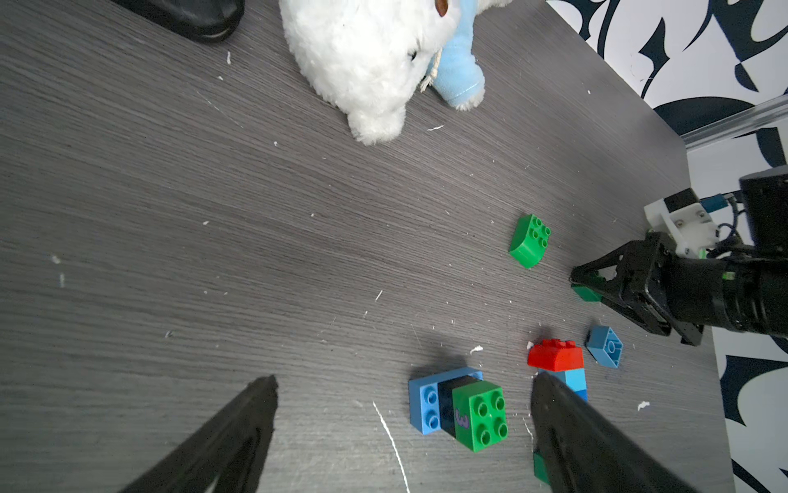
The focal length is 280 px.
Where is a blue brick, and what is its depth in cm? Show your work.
Location: (605, 346)
Edges: (599, 364), (609, 327)
Size in pixels = sqrt((609 - 599)**2 + (364 - 327)**2) = 38 px
True size ~ 4.3 cm
Distance from the camera = focal length * true size / size in pixels = 280 * 4.3 / 38 = 31.7 cm
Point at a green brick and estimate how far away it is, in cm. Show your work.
Location: (532, 233)
Edges: (522, 264), (537, 218)
Size in pixels = sqrt((537 - 522)**2 + (264 - 218)**2) = 48 px
True size ~ 5.1 cm
Distance from the camera = focal length * true size / size in pixels = 280 * 5.1 / 48 = 29.8 cm
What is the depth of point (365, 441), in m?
0.203
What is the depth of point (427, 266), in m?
0.255
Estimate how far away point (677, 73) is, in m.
0.568
